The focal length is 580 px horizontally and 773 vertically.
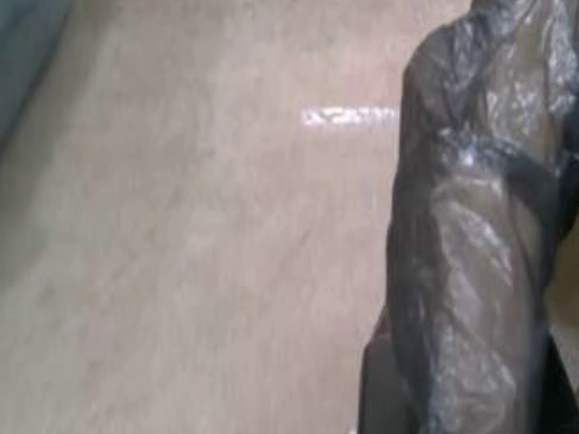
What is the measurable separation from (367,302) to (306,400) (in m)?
0.105

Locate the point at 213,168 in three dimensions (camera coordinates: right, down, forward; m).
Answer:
(-0.090, -0.043, 0.764)

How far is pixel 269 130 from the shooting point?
795mm

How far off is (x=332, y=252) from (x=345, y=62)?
0.817 feet

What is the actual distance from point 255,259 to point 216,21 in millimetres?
348

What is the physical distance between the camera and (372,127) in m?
0.757

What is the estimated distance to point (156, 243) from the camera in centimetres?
70.5

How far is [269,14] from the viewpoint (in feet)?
3.003

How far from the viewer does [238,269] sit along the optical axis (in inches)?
26.66

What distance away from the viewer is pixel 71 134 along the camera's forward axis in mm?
807

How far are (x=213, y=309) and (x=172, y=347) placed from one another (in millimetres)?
51

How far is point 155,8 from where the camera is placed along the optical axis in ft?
3.140

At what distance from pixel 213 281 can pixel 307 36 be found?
341 mm

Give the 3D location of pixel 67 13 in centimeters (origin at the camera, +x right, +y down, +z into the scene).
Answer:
(-32.4, -22.4, 97.5)

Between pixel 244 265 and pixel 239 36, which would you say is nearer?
pixel 244 265

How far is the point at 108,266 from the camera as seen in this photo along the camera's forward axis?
0.677 m

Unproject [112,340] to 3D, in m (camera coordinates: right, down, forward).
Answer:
(-0.174, 0.095, 0.621)

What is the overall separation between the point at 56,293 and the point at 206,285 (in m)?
0.152

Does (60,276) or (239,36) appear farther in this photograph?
(239,36)

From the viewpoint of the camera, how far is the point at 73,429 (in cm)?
56.7
